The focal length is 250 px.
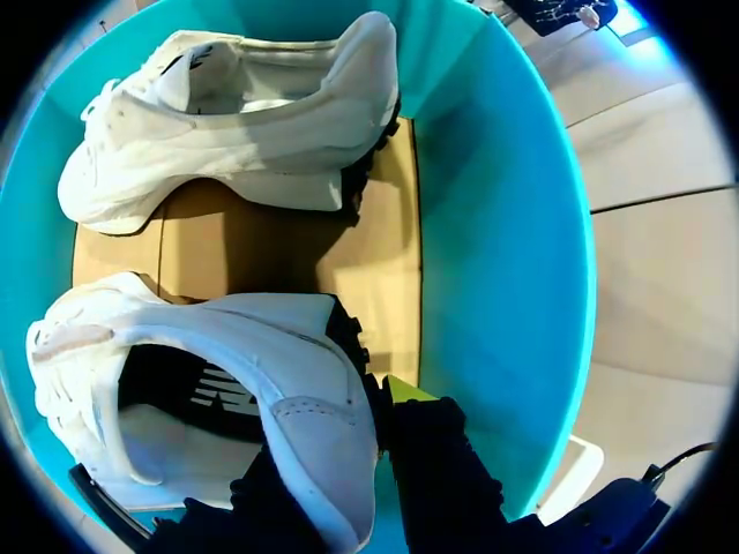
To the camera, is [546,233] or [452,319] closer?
[546,233]

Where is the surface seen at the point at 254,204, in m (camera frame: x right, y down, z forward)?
(-0.083, -0.058, 0.160)

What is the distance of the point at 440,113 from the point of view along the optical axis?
0.476ft

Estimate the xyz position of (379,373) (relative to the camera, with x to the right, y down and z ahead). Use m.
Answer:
(0.009, 0.069, 0.178)

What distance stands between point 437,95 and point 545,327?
18.0 centimetres

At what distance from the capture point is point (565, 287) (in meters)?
0.070

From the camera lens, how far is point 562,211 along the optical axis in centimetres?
6.9

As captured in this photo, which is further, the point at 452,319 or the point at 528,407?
the point at 452,319

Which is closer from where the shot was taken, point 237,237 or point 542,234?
point 542,234

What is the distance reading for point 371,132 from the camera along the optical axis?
10.8 centimetres

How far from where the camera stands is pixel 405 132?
7.50 inches

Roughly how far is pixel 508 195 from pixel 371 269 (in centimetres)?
10.9

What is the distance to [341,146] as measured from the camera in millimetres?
109

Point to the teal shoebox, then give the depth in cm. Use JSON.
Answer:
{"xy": [497, 231], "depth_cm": 10.8}

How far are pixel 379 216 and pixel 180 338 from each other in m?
0.155

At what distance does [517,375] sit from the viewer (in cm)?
9.1

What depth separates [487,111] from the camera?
0.099 m

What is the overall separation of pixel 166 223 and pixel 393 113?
0.594 feet
